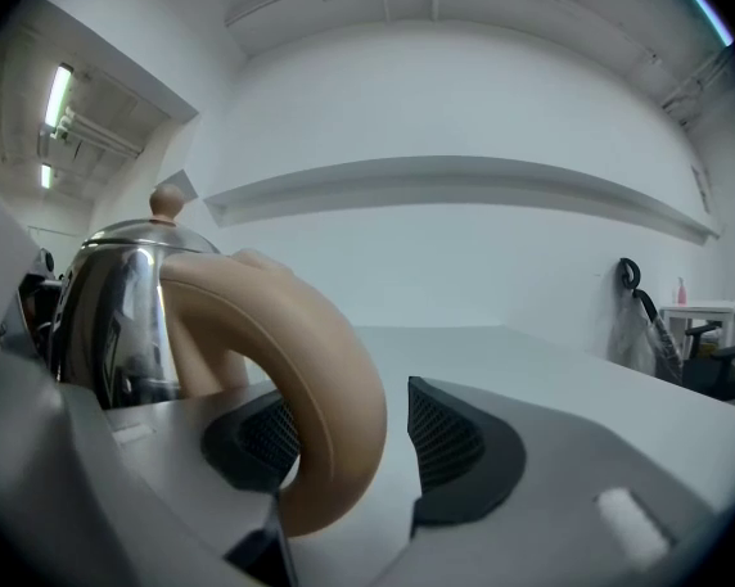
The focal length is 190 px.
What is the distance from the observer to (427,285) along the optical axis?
0.829 meters

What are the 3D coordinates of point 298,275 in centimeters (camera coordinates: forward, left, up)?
(92.5, 34.1, 8.8)

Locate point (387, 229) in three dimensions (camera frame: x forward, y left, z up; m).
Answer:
(0.851, -0.091, 0.292)

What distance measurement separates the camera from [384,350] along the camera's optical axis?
0.544 metres

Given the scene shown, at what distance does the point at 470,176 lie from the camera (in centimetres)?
76.9

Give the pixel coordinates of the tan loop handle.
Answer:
(327,396)

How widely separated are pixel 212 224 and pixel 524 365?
61.16 inches

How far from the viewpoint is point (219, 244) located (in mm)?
1014

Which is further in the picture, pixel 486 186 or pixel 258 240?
pixel 258 240

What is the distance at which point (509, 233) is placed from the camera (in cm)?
75.7

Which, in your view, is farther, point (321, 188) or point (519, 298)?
point (321, 188)

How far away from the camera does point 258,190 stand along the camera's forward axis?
2.896 feet

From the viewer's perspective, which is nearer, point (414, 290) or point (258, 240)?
point (414, 290)

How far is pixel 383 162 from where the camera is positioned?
2.378 feet

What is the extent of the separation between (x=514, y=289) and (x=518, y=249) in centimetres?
18.5

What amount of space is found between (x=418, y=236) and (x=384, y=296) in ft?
0.999

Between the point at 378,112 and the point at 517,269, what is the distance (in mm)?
975

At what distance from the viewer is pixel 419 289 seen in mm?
835
